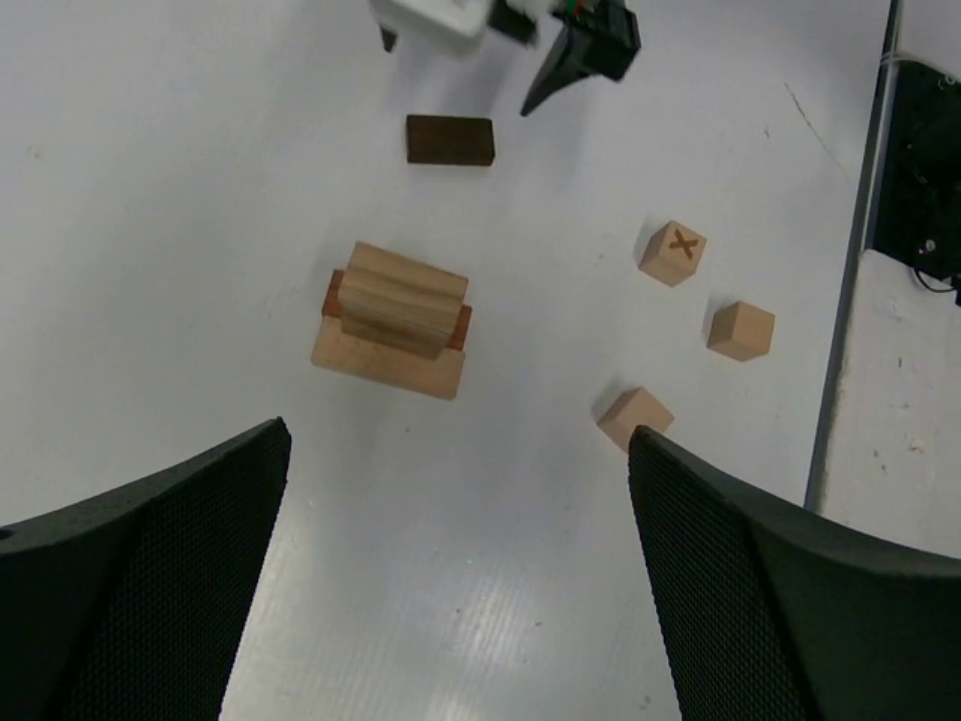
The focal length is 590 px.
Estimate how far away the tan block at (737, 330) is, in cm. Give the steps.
True size ≈ 4.1 cm
Opposite edges: (712, 324), (771, 339)
Size in pixels = √((771 - 712)² + (339 - 324)²) = 61 px
Depth = focal length · true size / size in pixels = 590 · 4.1 / 61 = 39.7 cm
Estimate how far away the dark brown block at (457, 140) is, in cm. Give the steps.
True size ≈ 5.9 cm
Opposite edges: (408, 139), (493, 142)
Size in pixels = √((493 - 408)² + (142 - 139)²) = 85 px
Depth = focal length · true size / size in pixels = 590 · 5.9 / 85 = 41.0 cm
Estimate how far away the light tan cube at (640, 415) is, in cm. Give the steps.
True size ≈ 3.9 cm
Opposite edges: (614, 442), (657, 399)
Size in pixels = √((657 - 614)² + (442 - 399)²) = 61 px
Depth = focal length · true size / size in pixels = 590 · 3.9 / 61 = 37.7 cm
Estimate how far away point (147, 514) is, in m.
0.09
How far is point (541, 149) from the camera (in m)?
0.43
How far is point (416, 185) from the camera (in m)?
0.40
